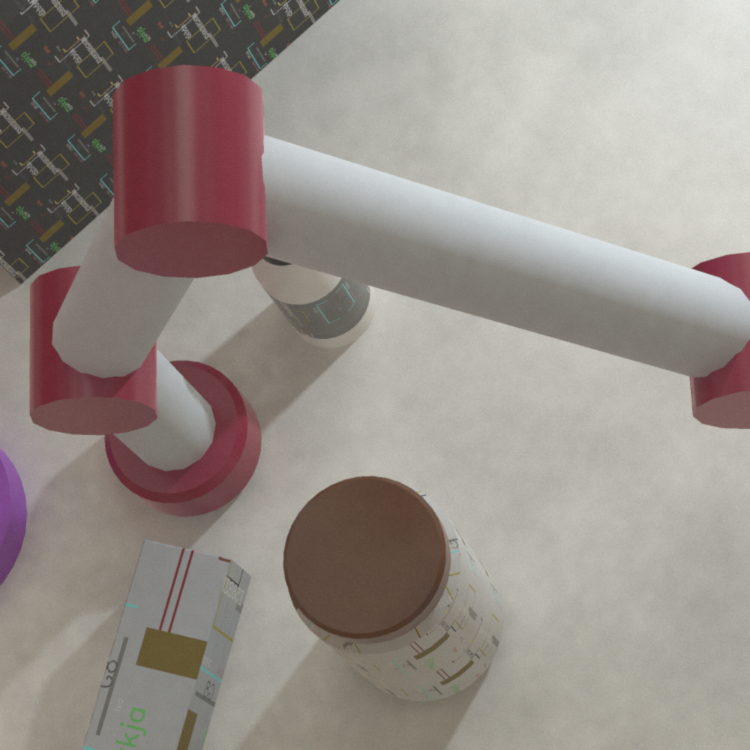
The distance from the camera to point <244, 524> is 1.190 m.
The distance from the camera to the jar at <393, 588> is 1.014 m.
The distance from the camera to point <221, 276> is 1.234 m.
The distance from the camera to point <24, 97> is 1.134 m.
The distance from the camera to point <431, 536> is 1.017 m.
The distance from the camera to point <247, 109> is 0.866 m.
A string stretched from the jar at <393, 588> to point <717, 514> would measure 0.203 m.
